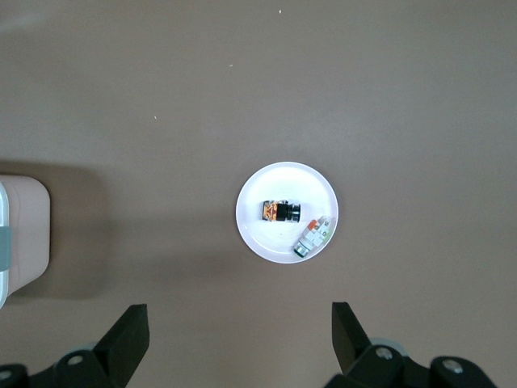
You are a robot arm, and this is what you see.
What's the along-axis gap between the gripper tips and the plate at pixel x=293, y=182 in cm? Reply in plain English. 41.3 cm in the pointing direction.
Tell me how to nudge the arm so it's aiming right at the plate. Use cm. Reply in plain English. Move 7.5 cm to the right and 3.6 cm up.
